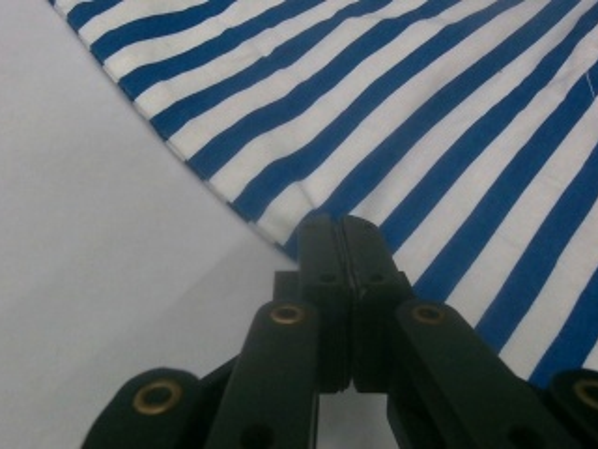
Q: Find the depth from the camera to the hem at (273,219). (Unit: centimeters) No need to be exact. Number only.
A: 12
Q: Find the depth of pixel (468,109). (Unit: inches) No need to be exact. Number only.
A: 6
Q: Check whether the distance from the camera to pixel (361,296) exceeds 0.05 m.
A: yep
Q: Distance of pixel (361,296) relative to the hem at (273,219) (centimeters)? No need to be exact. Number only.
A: 5
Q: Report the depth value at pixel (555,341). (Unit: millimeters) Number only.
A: 101
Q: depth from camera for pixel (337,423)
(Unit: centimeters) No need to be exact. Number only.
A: 10
